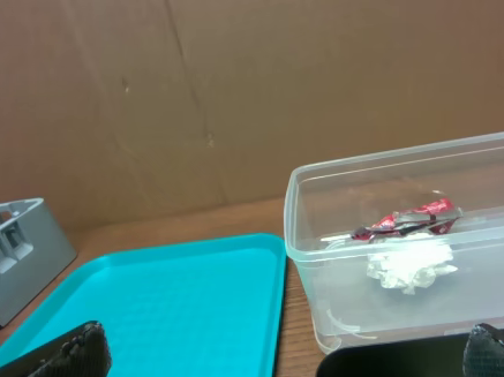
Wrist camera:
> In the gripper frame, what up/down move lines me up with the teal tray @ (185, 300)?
0.207m down
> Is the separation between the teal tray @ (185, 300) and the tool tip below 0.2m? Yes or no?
no
